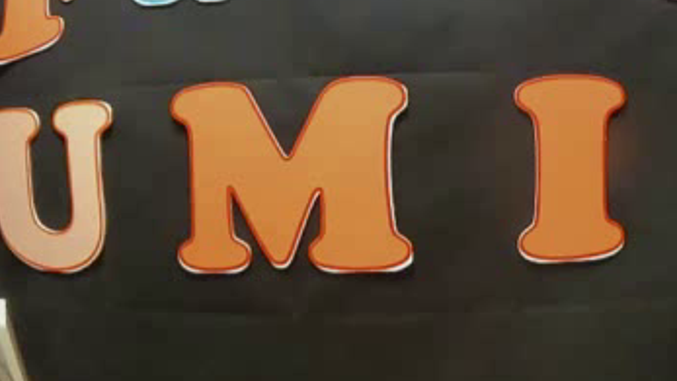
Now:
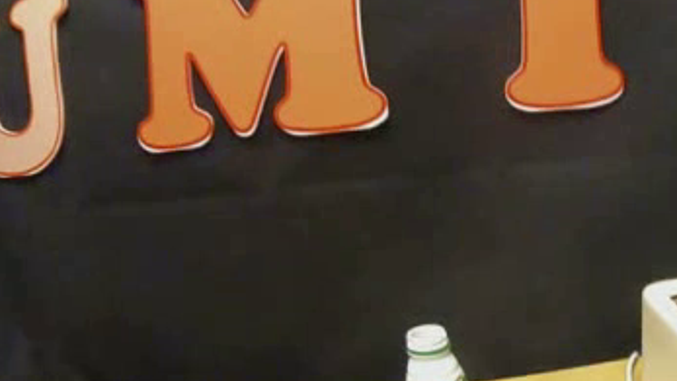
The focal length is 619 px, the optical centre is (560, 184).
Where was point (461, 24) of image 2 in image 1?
[481, 179]
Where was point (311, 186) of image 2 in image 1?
[338, 315]
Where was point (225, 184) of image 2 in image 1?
[259, 305]
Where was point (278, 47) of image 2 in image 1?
[314, 191]
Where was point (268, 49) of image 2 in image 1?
[304, 192]
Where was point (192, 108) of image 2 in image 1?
[231, 237]
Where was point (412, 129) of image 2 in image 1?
[433, 272]
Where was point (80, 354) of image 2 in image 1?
out of view
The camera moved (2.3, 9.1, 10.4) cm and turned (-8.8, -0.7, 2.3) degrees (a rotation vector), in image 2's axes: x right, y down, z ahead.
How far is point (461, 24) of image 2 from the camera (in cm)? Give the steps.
Match in image 1: (481, 179)
Lens distortion: too large to triangulate
Estimated depth ≈ 77.0 cm
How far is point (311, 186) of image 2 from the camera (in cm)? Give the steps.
Match in image 1: (338, 315)
Lens distortion: too large to triangulate
Estimated depth ≈ 77.9 cm
